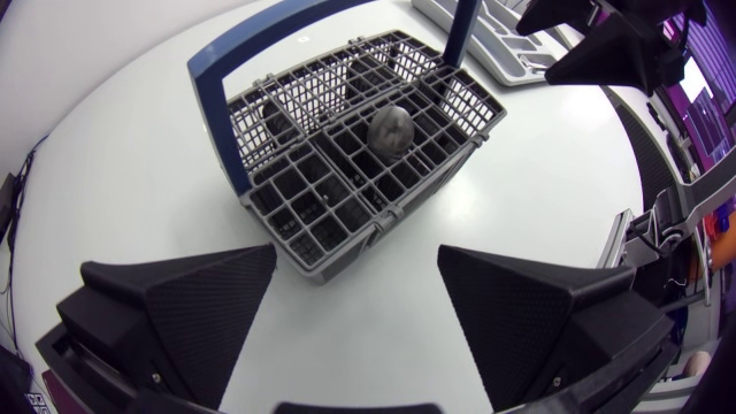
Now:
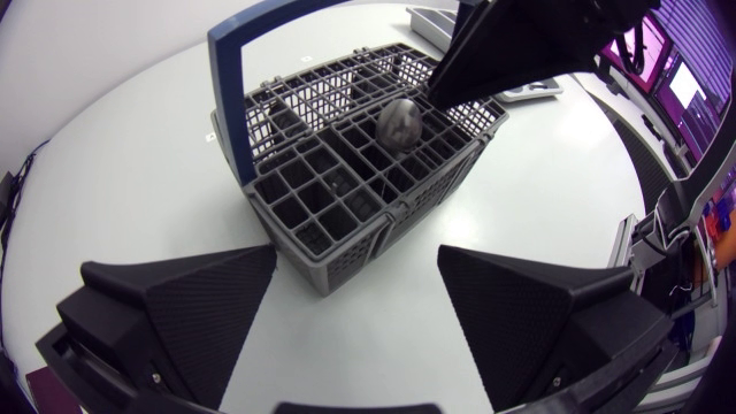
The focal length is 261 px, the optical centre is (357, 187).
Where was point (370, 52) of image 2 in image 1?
[366, 42]
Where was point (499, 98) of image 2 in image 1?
[500, 81]
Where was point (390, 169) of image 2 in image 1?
[381, 176]
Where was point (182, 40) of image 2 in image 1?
[175, 24]
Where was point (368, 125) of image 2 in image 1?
[361, 128]
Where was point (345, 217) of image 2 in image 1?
[336, 227]
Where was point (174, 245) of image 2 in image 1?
[177, 238]
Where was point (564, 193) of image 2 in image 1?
[561, 183]
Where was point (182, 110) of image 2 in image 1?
[178, 99]
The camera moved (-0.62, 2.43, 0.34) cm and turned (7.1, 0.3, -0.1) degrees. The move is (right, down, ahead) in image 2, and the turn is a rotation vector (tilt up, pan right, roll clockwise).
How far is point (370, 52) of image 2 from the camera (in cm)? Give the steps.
Match in image 1: (366, 42)
Lens distortion: too large to triangulate
Depth by eye ≈ 23.9 cm
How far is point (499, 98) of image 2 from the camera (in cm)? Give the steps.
Match in image 1: (500, 81)
Lens distortion: too large to triangulate
Depth by eye ≈ 41.5 cm
